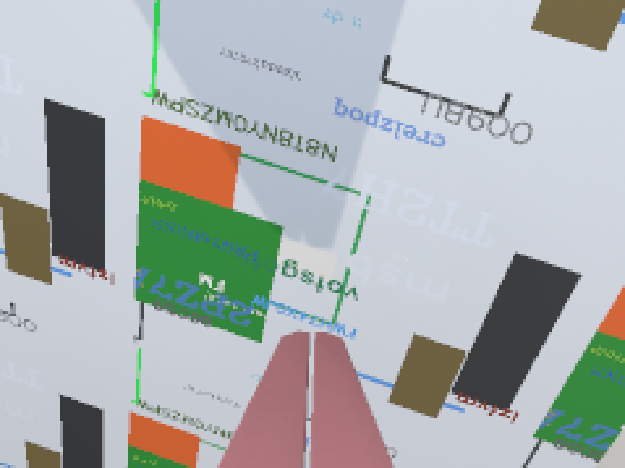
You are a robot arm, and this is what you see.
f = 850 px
What's the difference between how far pixel (74, 458) is and how far pixel (126, 139) is from the camera?
a: 3.2 cm b: 6.4 cm
=> b
what's the real distance pixel (48, 98) to pixel (103, 257)
a: 1.4 cm b: 3.1 cm c: 0.3 cm d: 0.7 cm
=> b
For this image, determine the depth of pixel (103, 257).
a: 59.1 cm b: 14.9 cm c: 7.5 cm d: 29.7 cm
=> b
Can you tell how far pixel (48, 98) is from the camera?
a: 13.0 cm b: 8.4 cm c: 20.2 cm
=> a
What's the range from the camera to pixel (254, 294)?
a: 6.9 cm b: 14.4 cm c: 3.3 cm d: 1.6 cm
=> b
